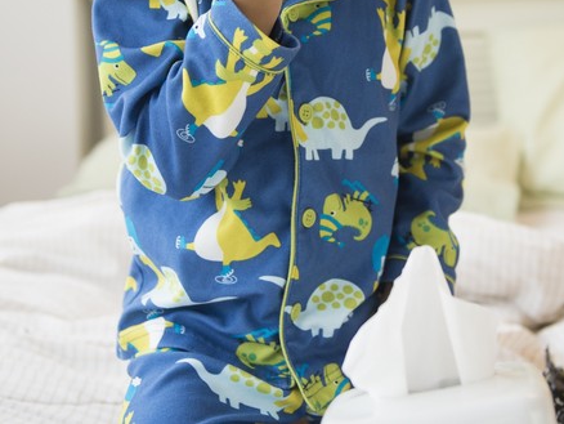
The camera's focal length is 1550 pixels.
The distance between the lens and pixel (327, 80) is 134.7 cm.
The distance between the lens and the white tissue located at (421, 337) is 113.1 cm.
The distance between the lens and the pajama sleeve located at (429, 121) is 145.7 cm.
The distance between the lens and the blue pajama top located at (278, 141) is 133.9 cm.
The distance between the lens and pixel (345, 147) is 135.0 cm.
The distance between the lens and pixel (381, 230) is 137.6 cm.
